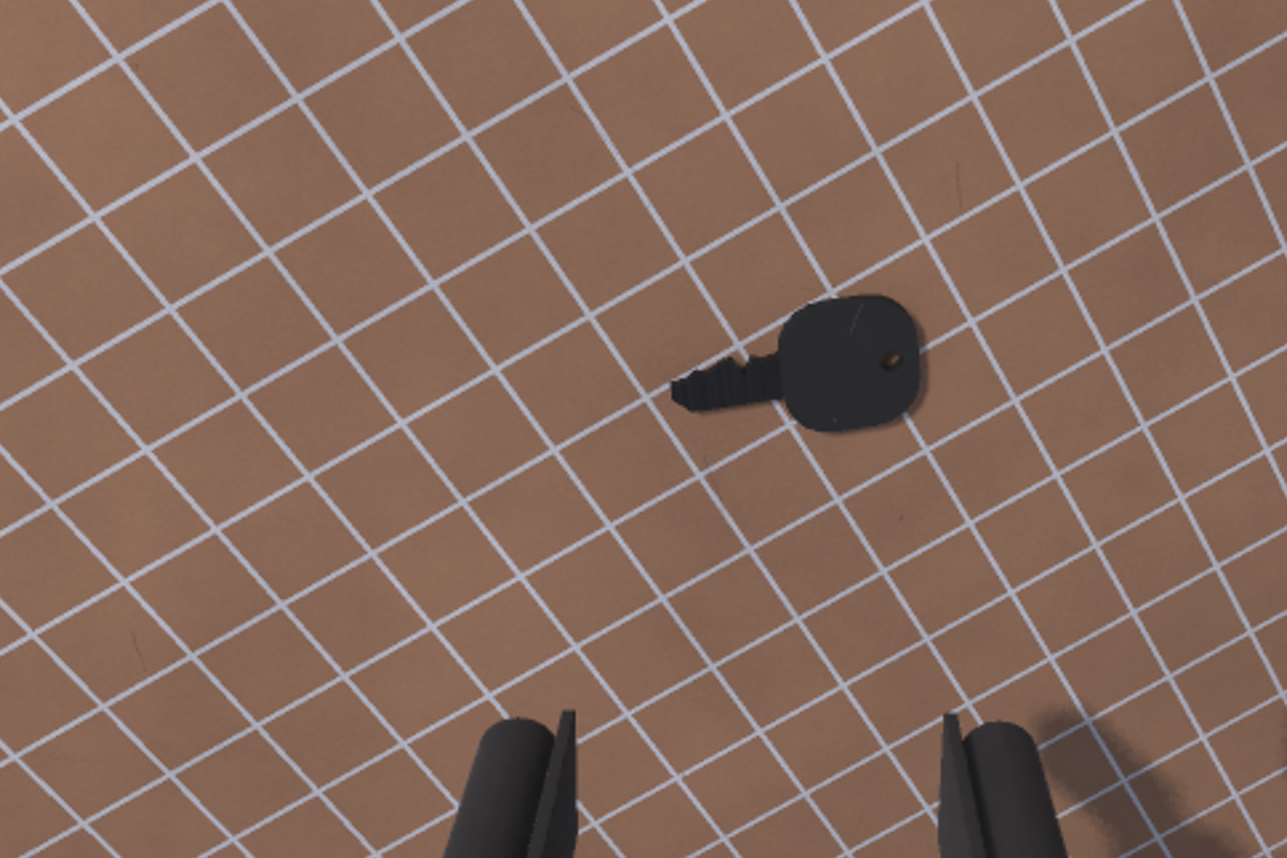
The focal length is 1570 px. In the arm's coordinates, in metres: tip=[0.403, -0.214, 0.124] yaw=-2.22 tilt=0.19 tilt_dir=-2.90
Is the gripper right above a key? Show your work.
Key: pixel (822, 369)
Going straight down, the gripper lands at: (663, 286)
Gap right in the picture ≈ 0.026 m
Gap up in the picture ≈ -0.015 m
Picture right, in the arm's axes = (cos(yaw), sin(yaw)) = (cos(-2.22), sin(-2.22)) = (-0.605, -0.797)
Picture up, in the arm's axes = (-sin(yaw), cos(yaw)) = (0.797, -0.605)
Move = gap right · picture right + gap up · picture up = 0.026 · (-0.605, -0.797) + (-0.015) · (0.797, -0.605) = (-0.028, -0.012) m
Target = tip + move = (0.403, -0.214) + (-0.028, -0.012) = (0.375, -0.226) m
Length of the move = √((-0.028)² + (-0.012)²) = 0.030 m
Lined up (within 0.02 m)? 0.030 ≥ 0.02, so no
